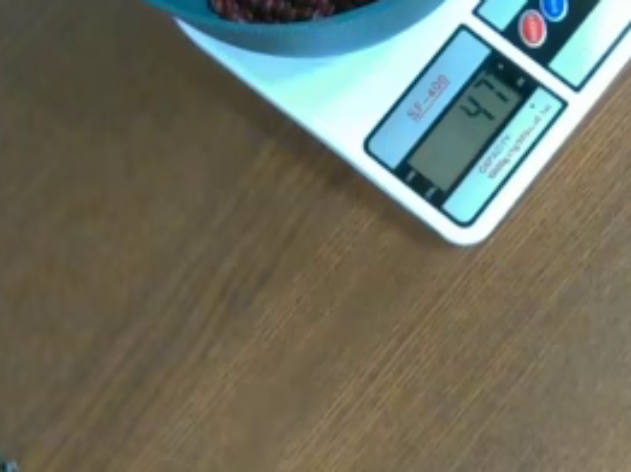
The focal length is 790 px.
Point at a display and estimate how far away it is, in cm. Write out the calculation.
Pixel: (490, 102)
Endpoints: (427, 177), (503, 83)
Size in pixels = sqrt((503 - 427)^2 + (177 - 83)^2) = 121 px
True size: about 5.0 cm
Distance from the camera = focal length * true size / size in pixels = 790 * 5.0 / 121 = 32.6 cm
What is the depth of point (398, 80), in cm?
32.4
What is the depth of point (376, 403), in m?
0.32
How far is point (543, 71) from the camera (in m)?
0.32
